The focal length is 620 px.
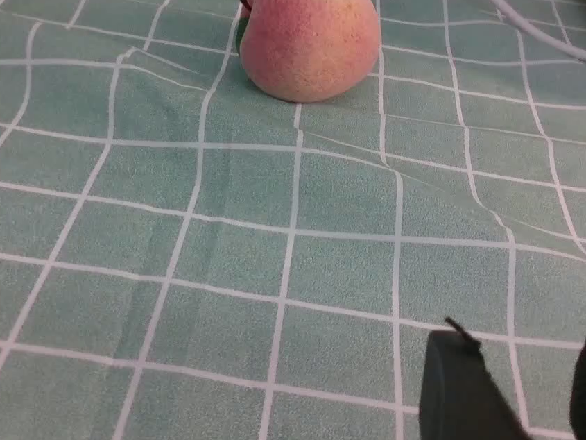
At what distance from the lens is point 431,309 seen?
0.836 ft

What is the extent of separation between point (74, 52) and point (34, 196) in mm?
87

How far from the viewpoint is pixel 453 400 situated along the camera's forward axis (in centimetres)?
9.3

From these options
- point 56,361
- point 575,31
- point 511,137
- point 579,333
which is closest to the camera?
point 56,361

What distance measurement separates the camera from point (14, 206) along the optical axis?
10.02 inches

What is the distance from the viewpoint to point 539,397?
0.775 ft

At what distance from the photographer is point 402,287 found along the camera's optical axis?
259 mm

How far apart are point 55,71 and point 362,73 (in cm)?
15.4

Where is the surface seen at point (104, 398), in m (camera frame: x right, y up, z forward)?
(-0.062, -0.059, 0.206)

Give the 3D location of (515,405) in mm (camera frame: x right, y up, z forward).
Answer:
(81, -68, 232)

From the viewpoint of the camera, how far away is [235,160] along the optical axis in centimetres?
28.4

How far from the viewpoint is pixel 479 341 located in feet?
0.816

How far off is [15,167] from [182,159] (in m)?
0.071

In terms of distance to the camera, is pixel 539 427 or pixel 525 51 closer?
pixel 539 427

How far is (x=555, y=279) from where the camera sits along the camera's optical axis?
264 millimetres

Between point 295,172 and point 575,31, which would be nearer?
point 295,172

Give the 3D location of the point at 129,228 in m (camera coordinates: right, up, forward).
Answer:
(-0.067, -0.004, 0.257)

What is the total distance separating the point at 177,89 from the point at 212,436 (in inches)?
6.67

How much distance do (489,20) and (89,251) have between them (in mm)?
332

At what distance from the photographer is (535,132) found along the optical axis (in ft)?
1.186

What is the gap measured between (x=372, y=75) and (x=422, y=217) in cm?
13.1

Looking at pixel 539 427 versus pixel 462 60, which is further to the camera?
pixel 462 60

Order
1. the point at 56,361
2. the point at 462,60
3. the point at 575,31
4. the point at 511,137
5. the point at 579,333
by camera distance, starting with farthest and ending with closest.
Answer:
the point at 575,31
the point at 462,60
the point at 511,137
the point at 579,333
the point at 56,361
